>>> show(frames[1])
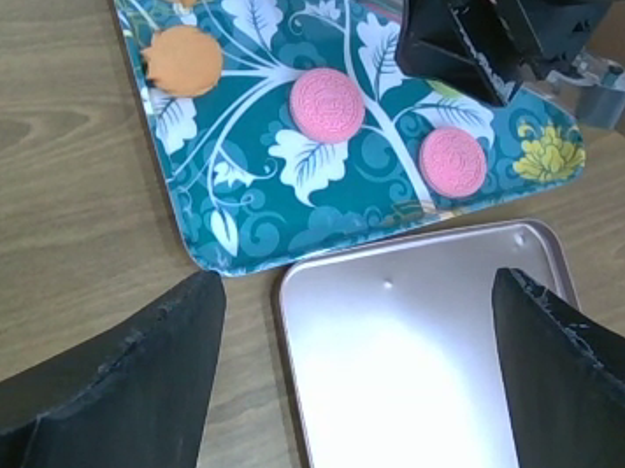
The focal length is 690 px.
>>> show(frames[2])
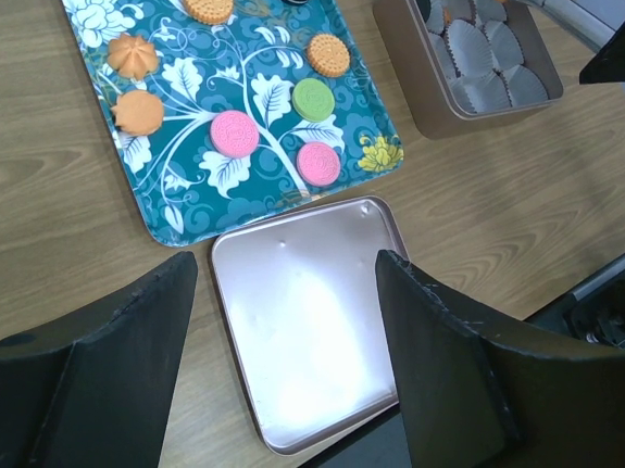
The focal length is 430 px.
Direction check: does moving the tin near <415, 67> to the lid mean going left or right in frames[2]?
left
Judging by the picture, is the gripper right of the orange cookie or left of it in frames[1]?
right
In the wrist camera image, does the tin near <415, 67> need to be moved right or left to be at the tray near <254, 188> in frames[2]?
left
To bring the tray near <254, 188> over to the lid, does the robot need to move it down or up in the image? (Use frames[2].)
down
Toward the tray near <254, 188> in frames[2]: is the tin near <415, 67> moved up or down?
down
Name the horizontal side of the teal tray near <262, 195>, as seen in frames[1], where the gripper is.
right
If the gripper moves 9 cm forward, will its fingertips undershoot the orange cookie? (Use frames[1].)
yes
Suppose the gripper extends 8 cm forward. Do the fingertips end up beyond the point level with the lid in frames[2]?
yes
